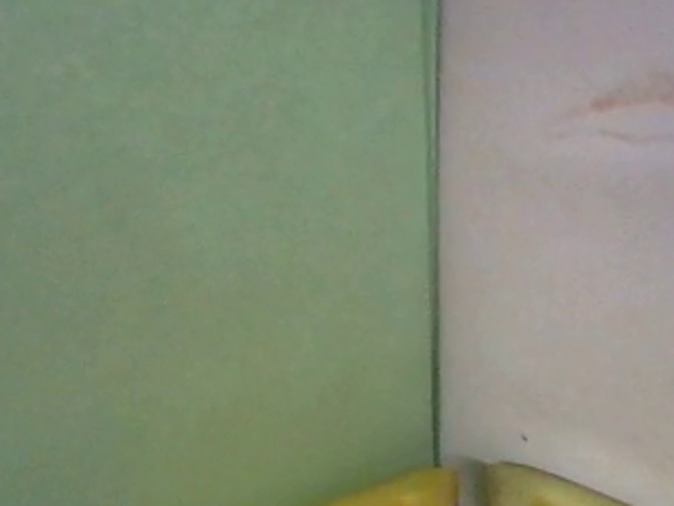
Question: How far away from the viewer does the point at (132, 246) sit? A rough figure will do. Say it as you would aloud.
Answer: seven centimetres

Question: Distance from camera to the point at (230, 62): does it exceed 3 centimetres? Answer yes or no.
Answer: yes

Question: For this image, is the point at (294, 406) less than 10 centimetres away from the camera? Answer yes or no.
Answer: yes

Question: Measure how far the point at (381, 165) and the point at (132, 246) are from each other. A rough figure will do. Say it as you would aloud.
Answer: two centimetres

